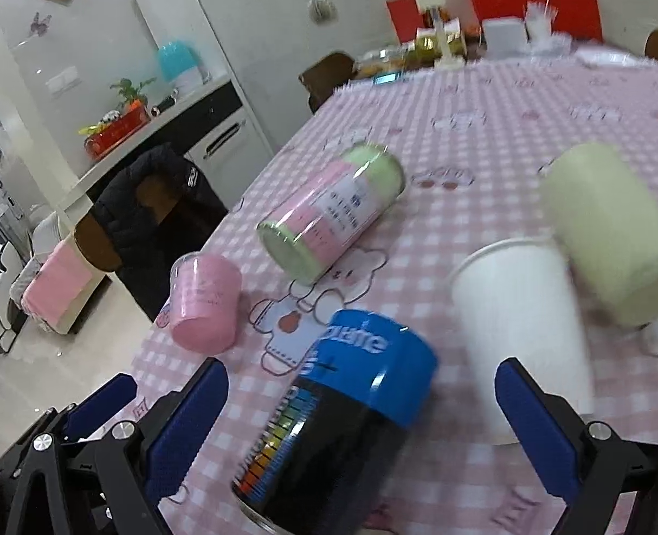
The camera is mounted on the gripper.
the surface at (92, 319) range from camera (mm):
2067
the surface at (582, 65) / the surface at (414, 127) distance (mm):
446
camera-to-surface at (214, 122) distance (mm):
1278
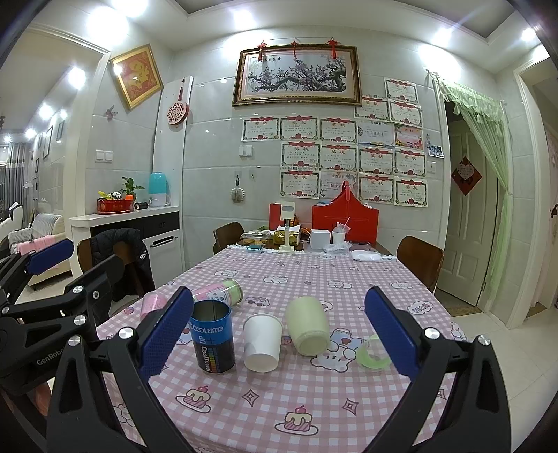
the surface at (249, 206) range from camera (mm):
1554
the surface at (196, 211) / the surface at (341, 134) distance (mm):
1247
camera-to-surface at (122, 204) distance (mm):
1117
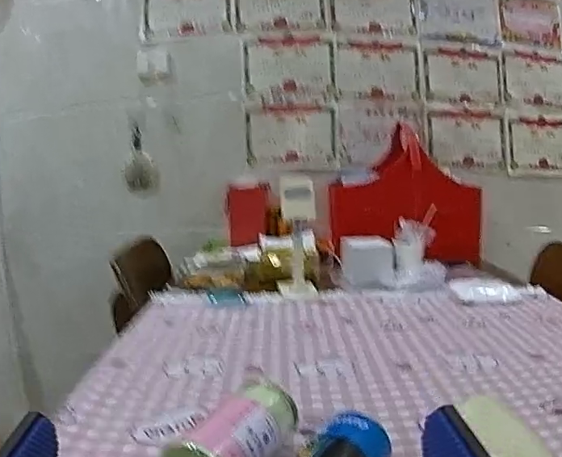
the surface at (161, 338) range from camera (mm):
738
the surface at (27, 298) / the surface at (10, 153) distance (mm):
489
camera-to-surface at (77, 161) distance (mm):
1442
